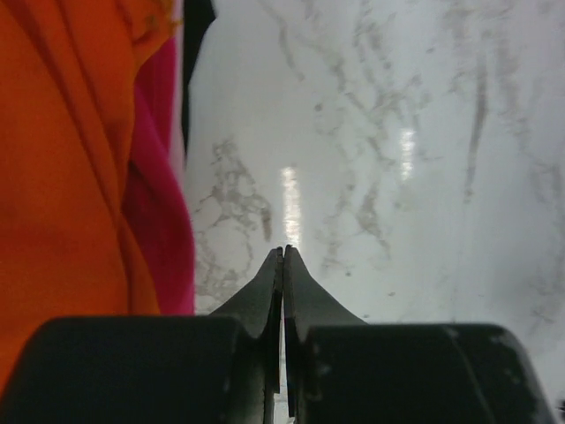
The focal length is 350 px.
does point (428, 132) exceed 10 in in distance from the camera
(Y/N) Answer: N.
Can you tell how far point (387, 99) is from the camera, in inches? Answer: 7.6 in.
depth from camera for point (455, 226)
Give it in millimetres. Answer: 232 mm.
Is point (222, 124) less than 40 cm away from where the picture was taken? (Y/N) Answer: Y.
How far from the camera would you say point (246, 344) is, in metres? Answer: 0.040 m.
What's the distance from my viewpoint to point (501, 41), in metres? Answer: 0.201 m.
